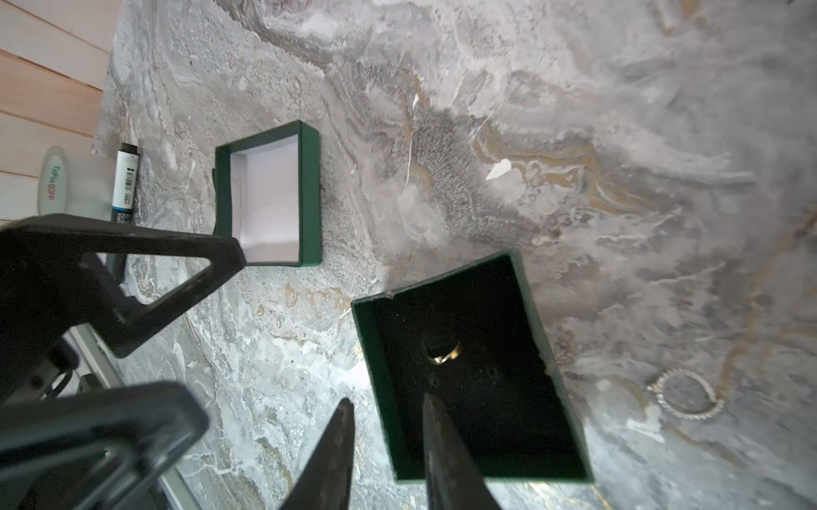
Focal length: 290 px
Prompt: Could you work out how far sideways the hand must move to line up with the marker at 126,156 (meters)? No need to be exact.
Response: 0.28 meters left

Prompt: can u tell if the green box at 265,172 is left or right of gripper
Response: left

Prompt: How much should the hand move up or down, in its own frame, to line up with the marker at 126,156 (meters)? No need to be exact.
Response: 0.04 meters up

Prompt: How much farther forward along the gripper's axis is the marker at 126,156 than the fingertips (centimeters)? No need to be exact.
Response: ~24 centimeters

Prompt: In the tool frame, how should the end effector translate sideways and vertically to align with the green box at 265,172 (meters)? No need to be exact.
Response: 0.10 meters left; 0.04 meters up

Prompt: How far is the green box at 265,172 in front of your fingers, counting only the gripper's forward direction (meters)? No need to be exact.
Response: ~0.16 meters

